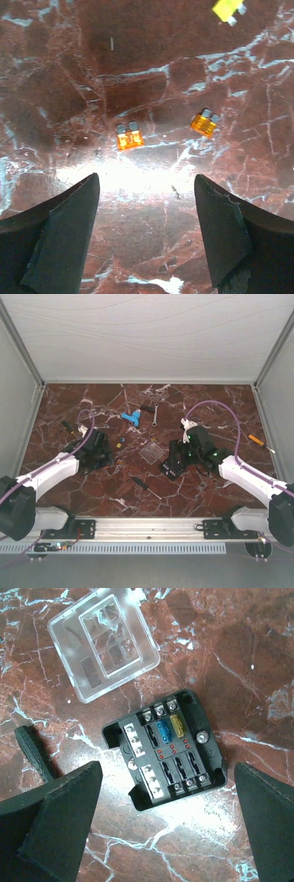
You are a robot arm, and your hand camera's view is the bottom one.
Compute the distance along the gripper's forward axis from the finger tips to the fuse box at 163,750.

4.3 cm

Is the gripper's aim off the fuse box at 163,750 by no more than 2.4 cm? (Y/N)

N

